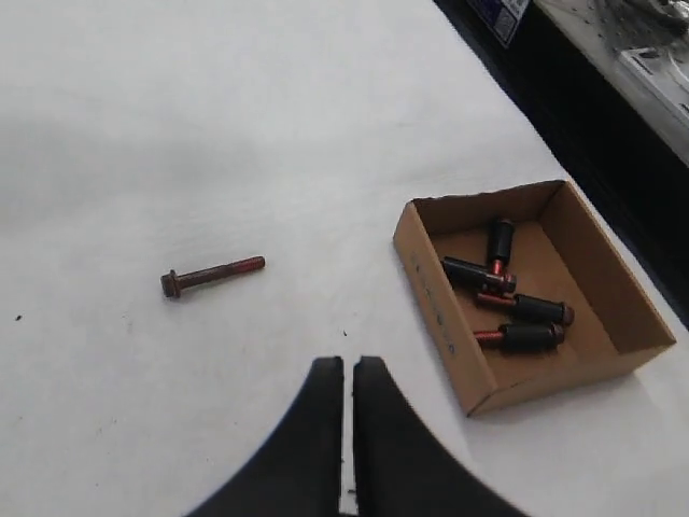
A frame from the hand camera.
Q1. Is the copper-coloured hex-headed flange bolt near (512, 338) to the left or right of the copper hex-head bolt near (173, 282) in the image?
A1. Right.

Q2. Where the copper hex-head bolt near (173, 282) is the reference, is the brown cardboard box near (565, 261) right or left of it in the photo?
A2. Right.

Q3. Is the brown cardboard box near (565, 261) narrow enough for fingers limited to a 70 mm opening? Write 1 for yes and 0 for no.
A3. 0

